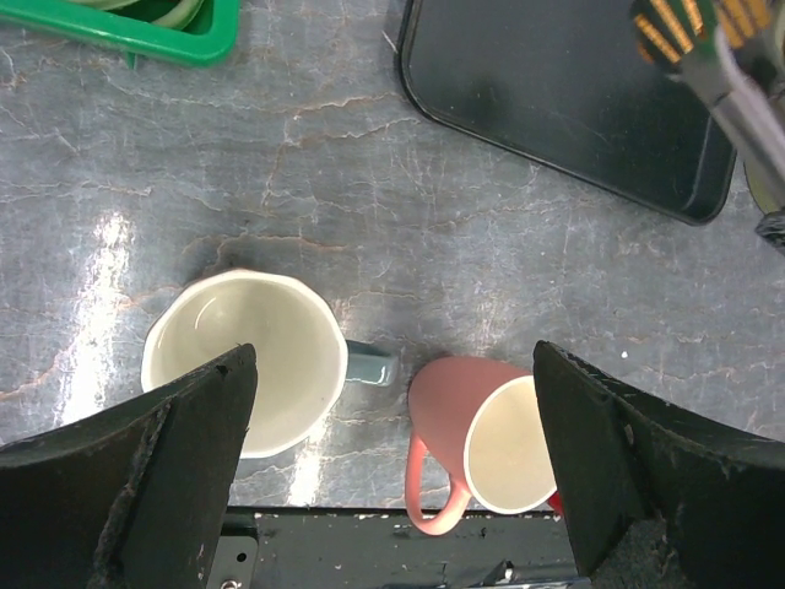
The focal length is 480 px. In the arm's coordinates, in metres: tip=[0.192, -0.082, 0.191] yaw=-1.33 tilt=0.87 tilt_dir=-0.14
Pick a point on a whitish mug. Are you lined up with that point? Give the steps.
Whitish mug: pixel (276, 338)
Spot straight below the gripper: (331, 329)
Offset right in the image ~ -0.013 m
Offset up in the image ~ -0.013 m
Image right, in the arm's axes = (cos(yaw), sin(yaw)) = (cos(-1.33), sin(-1.33)) = (0.238, -0.971)
Image up, in the arm's axes = (-sin(yaw), cos(yaw)) = (0.971, 0.238)
Move = offset right * image right + offset up * image up = -0.013 * (0.238, -0.971) + (-0.013) * (0.971, 0.238) = (-0.016, 0.010) m
Target = tip + move = (0.192, -0.082) + (-0.016, 0.010) = (0.176, -0.072) m
Distance to move = sqrt((-0.016)**2 + 0.010**2) = 0.019 m
Lined up (within 0.02 m)? 0.019 < 0.02, so yes
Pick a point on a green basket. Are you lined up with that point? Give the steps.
Green basket: pixel (135, 37)
Spot straight below the gripper: (331, 329)
Offset right in the image ~ -0.076 m
Offset up in the image ~ 0.133 m
Image right, in the arm's axes = (cos(yaw), sin(yaw)) = (cos(-1.33), sin(-1.33)) = (0.238, -0.971)
Image up, in the arm's axes = (-sin(yaw), cos(yaw)) = (0.971, 0.238)
Move = offset right * image right + offset up * image up = -0.076 * (0.238, -0.971) + 0.133 * (0.971, 0.238) = (0.111, 0.105) m
Target = tip + move = (0.192, -0.082) + (0.111, 0.105) = (0.303, 0.023) m
Distance to move = sqrt(0.111**2 + 0.105**2) = 0.153 m
Lined up (within 0.02 m)? 0.153 >= 0.02, so no
